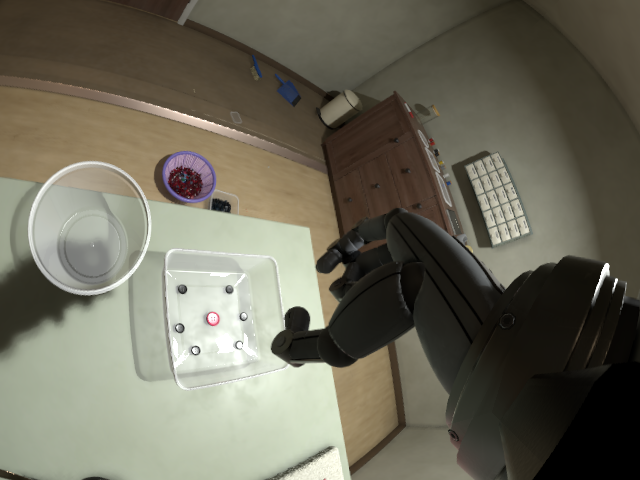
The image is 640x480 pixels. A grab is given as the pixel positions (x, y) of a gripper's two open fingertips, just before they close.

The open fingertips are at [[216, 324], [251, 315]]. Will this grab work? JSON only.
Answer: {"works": false, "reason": "finger_hits_object"}

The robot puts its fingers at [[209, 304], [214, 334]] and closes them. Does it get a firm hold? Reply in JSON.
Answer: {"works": true}

